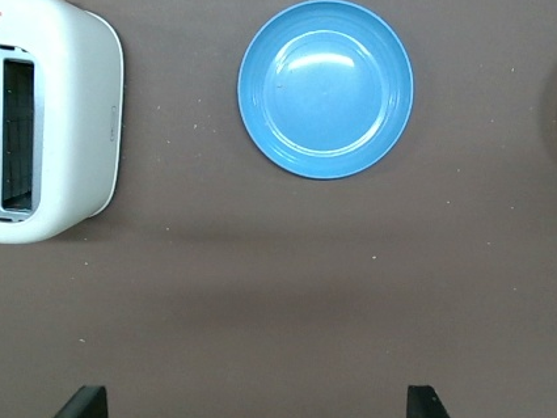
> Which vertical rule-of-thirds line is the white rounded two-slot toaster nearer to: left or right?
left
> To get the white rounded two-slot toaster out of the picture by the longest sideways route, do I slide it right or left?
right
